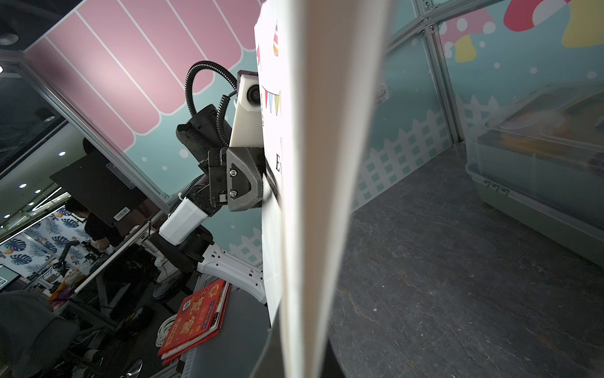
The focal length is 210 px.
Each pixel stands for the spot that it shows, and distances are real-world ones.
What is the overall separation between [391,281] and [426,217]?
0.21 meters

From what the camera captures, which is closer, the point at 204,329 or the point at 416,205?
the point at 416,205

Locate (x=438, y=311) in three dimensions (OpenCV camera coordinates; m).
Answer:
(0.300, 0.254, 0.447)

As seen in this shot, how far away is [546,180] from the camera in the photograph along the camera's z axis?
36.3cm

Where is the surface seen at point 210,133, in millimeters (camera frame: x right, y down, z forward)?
(-127, -67, 310)

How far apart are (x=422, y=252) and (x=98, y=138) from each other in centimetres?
97.6

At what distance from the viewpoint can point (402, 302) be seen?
497 mm

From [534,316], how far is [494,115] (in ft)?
1.21

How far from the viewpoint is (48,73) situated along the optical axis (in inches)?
22.63

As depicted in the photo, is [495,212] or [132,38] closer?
[495,212]

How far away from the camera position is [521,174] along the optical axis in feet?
1.32

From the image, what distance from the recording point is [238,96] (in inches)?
9.27

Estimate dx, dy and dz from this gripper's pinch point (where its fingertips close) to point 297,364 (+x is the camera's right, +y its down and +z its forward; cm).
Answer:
(-0.1, 0.4, -2.8)

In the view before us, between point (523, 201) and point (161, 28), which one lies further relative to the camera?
point (161, 28)

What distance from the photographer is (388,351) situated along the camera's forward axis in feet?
1.46

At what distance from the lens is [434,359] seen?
1.303ft

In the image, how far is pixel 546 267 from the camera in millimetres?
403

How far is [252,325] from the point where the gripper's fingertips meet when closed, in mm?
721

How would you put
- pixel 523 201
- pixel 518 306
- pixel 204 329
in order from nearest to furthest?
pixel 518 306, pixel 523 201, pixel 204 329

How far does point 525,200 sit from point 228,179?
1.798ft

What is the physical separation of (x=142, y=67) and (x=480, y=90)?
3.277 ft

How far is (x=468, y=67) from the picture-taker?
0.63 m

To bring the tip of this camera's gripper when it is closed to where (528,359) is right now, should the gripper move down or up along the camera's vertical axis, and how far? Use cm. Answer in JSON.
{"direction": "down", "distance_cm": 21.3}

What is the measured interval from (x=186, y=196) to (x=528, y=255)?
2.288ft

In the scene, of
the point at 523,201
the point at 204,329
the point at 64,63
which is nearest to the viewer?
the point at 523,201

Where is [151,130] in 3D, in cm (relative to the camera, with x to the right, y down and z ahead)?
(-45.9, -15.3, 66.5)

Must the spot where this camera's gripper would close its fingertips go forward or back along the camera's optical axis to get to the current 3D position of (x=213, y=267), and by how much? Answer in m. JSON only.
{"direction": "forward", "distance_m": 0.432}
